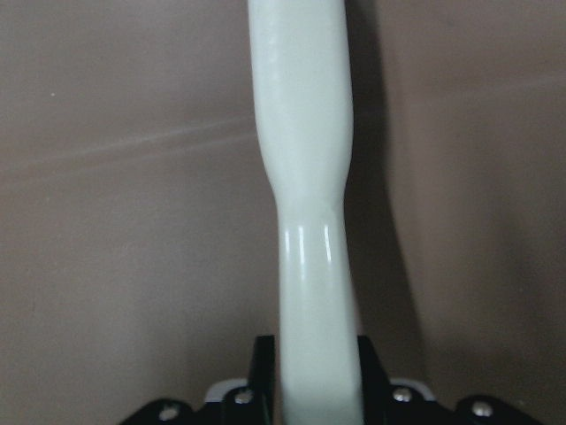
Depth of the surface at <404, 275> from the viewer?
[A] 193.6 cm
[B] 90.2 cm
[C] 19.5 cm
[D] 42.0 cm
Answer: [C]
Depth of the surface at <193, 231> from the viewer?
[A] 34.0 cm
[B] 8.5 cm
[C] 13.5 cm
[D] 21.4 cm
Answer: [D]
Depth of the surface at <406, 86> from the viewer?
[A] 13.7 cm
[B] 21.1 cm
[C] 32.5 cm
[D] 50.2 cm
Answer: [B]
